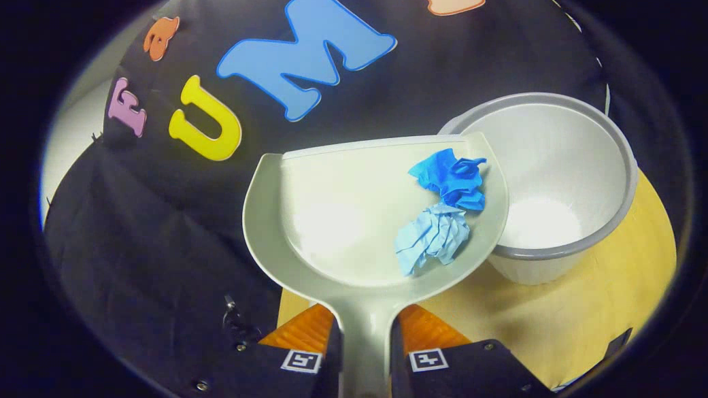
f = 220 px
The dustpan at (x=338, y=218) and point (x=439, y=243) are 7 centimetres apart.
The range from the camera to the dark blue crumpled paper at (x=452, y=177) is 14 centimetres.
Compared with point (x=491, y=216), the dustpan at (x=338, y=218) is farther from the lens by 3 centimetres.
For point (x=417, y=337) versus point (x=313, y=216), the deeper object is point (x=313, y=216).
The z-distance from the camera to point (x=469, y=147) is 16 centimetres.
